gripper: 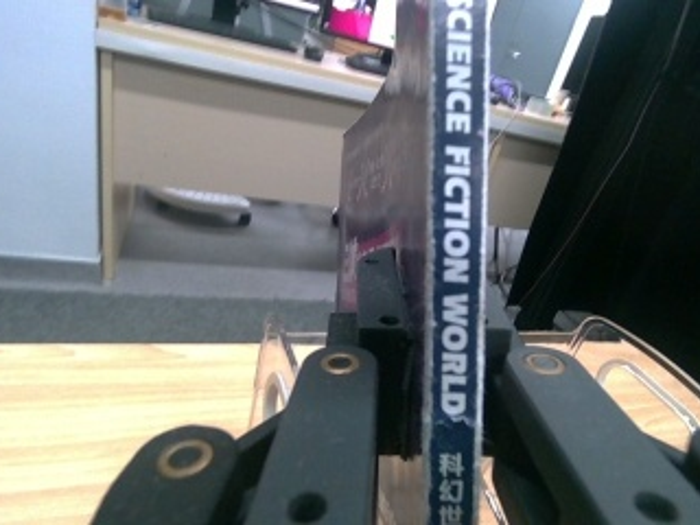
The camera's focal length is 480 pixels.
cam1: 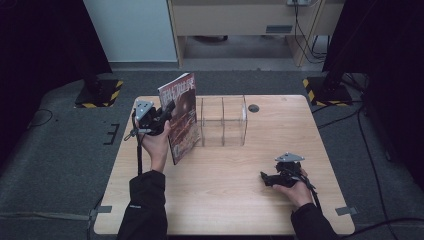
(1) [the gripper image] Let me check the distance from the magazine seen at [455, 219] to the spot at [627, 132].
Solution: approx. 5.4 ft
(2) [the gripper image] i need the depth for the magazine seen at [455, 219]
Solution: approx. 0.2 ft
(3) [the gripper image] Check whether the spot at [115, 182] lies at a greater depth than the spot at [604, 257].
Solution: no
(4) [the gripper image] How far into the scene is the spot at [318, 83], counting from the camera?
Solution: approx. 4.4 ft
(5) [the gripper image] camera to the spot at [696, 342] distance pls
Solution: approx. 4.4 ft
